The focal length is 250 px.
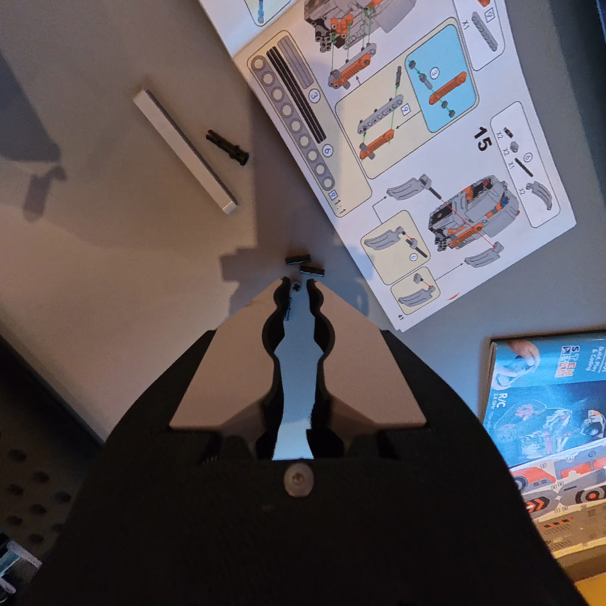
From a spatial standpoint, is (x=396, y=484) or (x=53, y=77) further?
(x=53, y=77)

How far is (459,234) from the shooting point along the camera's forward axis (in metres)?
0.158

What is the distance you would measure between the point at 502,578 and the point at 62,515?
27.7 centimetres

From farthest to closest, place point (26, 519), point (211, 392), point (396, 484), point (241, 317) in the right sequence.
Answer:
point (26, 519)
point (241, 317)
point (211, 392)
point (396, 484)

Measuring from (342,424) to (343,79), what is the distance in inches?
6.24

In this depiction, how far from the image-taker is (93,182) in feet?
0.480

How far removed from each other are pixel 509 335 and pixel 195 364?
205 millimetres

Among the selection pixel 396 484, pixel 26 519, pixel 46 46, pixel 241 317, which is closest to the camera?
pixel 396 484

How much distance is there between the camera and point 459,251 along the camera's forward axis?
6.33 inches

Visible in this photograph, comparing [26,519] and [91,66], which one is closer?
[91,66]

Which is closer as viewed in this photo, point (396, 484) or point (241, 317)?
point (396, 484)

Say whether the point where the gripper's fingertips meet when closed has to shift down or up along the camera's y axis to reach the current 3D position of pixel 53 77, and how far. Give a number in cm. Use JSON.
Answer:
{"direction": "up", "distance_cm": 10.4}

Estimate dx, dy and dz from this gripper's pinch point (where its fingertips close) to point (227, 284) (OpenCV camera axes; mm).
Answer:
(-47, 1, 12)

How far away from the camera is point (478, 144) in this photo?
0.144 metres

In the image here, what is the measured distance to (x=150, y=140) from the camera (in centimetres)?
14.1

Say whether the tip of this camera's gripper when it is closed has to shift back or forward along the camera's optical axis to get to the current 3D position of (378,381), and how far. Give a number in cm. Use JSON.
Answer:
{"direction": "back", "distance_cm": 7.8}

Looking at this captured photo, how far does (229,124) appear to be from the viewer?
0.460 ft

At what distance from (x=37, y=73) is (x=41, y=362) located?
6.75 inches

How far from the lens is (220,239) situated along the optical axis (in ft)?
0.515

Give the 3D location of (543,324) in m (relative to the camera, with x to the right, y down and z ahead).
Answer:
(0.168, 0.015, 0.177)

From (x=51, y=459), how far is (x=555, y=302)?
36.0 centimetres

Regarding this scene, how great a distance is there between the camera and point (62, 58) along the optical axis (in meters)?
0.130

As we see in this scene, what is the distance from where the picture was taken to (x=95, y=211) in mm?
150

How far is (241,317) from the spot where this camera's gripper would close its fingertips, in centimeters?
5.9

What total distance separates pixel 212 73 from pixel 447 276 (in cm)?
17.8

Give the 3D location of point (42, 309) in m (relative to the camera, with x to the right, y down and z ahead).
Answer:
(-0.170, 0.004, 0.165)

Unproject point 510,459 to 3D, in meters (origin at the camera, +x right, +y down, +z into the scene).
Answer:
(0.168, 0.127, 0.206)
